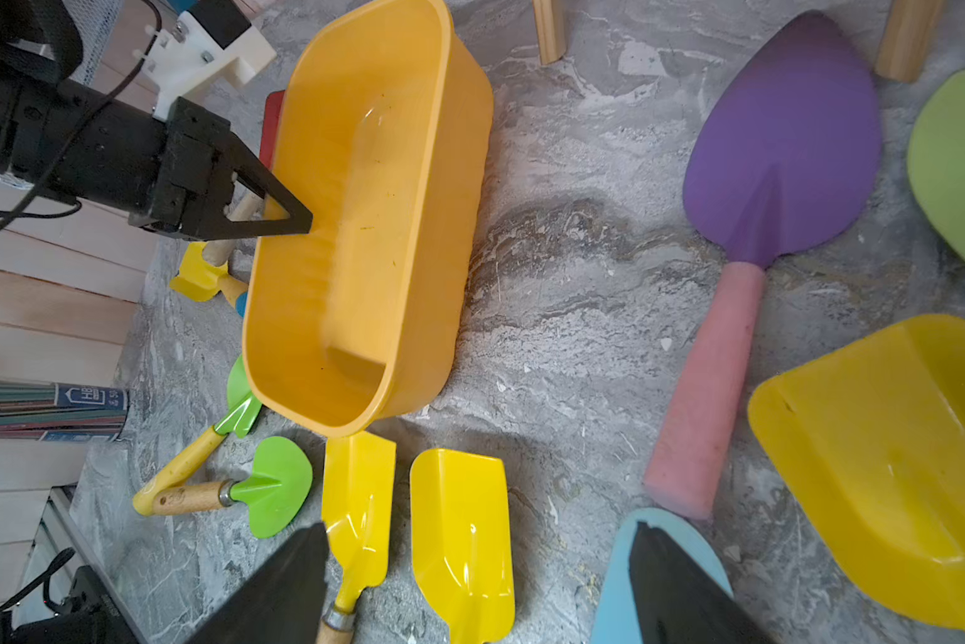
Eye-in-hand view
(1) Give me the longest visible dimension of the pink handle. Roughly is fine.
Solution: about 11 cm
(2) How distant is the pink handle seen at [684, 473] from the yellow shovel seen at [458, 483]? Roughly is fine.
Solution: about 12 cm
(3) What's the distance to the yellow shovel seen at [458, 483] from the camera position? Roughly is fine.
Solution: about 24 cm
